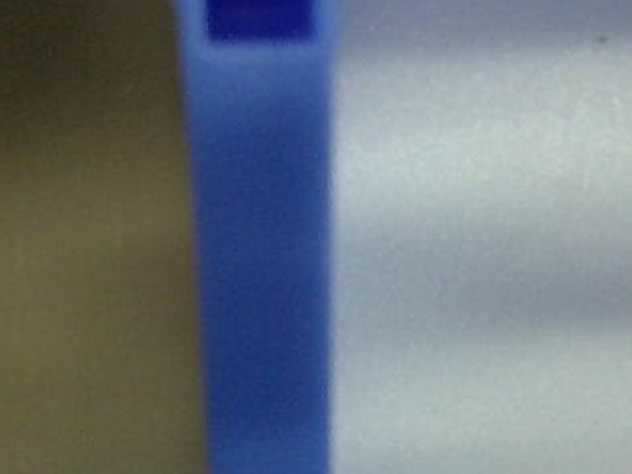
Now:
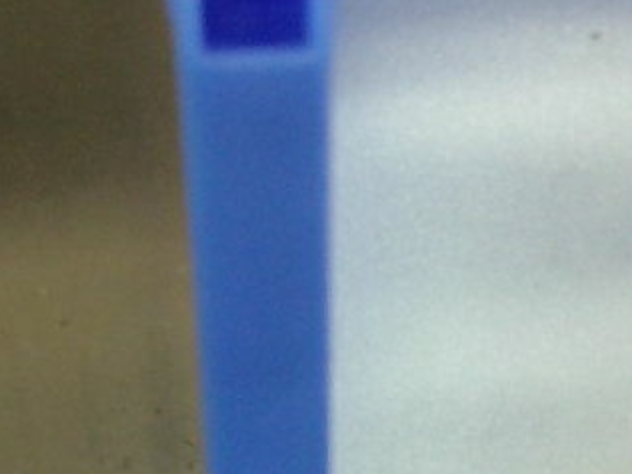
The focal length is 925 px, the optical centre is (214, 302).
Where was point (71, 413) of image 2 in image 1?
out of view
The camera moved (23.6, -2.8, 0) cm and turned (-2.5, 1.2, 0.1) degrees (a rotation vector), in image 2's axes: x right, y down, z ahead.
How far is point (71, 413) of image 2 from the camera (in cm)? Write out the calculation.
Same point in image 1: out of view, so can't triangulate
Estimated depth ≈ 27.6 cm
